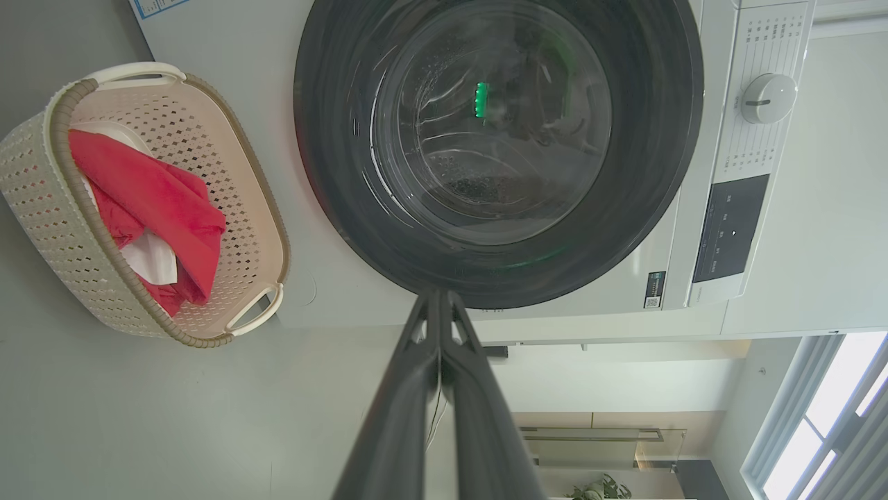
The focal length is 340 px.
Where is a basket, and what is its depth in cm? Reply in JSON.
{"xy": [164, 113], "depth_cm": 38.7}
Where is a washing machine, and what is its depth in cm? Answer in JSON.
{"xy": [519, 148], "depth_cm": 44.7}
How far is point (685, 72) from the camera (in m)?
0.326
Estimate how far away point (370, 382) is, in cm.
104.2
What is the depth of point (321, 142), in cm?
40.7
